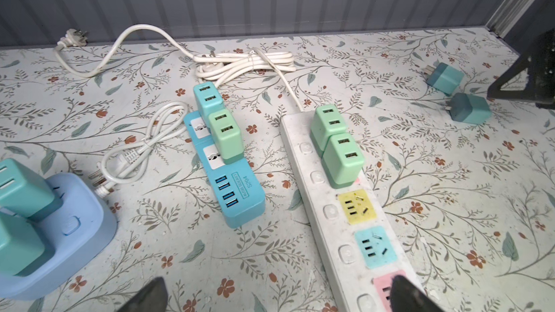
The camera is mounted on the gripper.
**Question:** For the next grasp on the blue power strip near (x=226, y=168), shift left or shift right?
**Answer:** left

**Question:** For the next grasp on the white power strip near (x=338, y=204), shift left or shift right?
**Answer:** right

**Question:** I need the approach-axis distance from the fingertips to the white power strip near (x=338, y=204). (in millimeters) Just the number.
**Answer:** 141

**Question:** Given the gripper's current pointing direction, how far ahead of the fingertips is the blue power strip near (x=226, y=168), in millimeters? Just the number.
**Answer:** 173

